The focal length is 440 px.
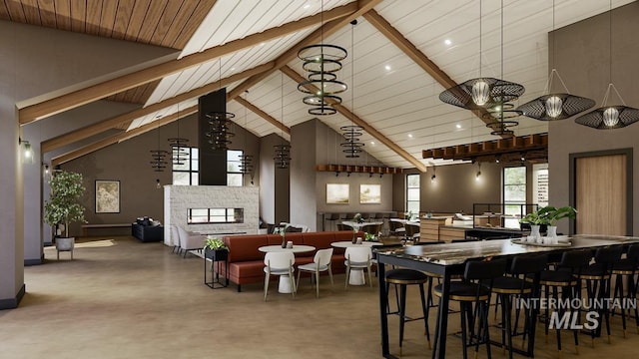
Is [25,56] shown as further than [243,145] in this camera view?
No

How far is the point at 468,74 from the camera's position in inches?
384

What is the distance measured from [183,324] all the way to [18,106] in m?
3.56

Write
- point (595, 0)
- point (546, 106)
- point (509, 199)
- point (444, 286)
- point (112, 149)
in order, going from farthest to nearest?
point (112, 149) → point (509, 199) → point (595, 0) → point (546, 106) → point (444, 286)

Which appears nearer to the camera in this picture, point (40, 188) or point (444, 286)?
point (444, 286)

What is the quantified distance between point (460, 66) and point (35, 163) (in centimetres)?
918

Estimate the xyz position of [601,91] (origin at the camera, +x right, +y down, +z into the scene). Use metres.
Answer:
(4.43, -1.39, 6.89)

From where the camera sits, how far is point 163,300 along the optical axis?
20.1 feet

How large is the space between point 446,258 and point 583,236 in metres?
3.28

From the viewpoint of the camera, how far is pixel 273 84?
1370cm

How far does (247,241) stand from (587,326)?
4804mm

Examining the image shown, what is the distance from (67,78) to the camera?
5496mm

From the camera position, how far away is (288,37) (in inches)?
370

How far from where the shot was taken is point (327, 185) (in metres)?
15.6

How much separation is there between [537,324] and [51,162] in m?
13.2

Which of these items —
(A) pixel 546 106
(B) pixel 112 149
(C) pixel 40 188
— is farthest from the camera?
(B) pixel 112 149

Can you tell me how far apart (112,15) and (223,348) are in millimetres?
3692

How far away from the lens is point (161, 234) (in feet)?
45.1

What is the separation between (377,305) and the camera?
5875mm

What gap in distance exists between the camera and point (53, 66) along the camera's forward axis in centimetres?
543

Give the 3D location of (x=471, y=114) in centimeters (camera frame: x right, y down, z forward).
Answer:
(378, -162, 1090)

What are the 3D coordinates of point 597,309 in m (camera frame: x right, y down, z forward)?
(3.02, 1.41, 4.76)

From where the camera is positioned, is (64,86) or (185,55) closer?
(64,86)
